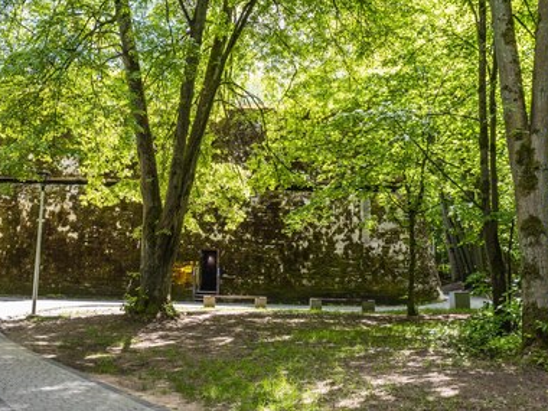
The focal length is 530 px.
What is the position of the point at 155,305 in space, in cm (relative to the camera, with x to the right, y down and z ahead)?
(-310, 259, 1343)

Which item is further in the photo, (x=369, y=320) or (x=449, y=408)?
(x=369, y=320)

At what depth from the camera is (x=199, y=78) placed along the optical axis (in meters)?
15.5

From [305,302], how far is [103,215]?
1089 centimetres

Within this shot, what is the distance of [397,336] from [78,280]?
57.8 ft

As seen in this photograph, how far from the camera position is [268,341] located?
11.0m

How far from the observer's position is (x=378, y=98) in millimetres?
13407

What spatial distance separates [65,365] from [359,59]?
10044 millimetres

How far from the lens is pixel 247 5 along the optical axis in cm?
1318

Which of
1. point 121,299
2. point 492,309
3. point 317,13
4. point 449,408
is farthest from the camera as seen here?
point 121,299

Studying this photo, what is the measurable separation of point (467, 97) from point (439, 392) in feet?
28.4

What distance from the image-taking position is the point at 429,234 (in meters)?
24.8

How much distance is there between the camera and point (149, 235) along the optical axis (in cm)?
1386

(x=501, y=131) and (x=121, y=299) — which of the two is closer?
(x=501, y=131)

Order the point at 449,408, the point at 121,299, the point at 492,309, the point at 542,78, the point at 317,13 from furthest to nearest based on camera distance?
the point at 121,299 → the point at 317,13 → the point at 492,309 → the point at 542,78 → the point at 449,408

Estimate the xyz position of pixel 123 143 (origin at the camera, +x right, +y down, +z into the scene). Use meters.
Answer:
(-4.38, -1.80, 14.88)

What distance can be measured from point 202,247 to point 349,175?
1226cm

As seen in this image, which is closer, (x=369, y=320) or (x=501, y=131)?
(x=501, y=131)

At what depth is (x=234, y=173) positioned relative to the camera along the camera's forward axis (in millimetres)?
17533

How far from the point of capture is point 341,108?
48.9ft

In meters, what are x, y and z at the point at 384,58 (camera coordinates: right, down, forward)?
(2.87, -3.90, 14.44)

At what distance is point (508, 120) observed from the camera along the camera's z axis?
29.3 feet

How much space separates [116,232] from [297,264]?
9074 mm
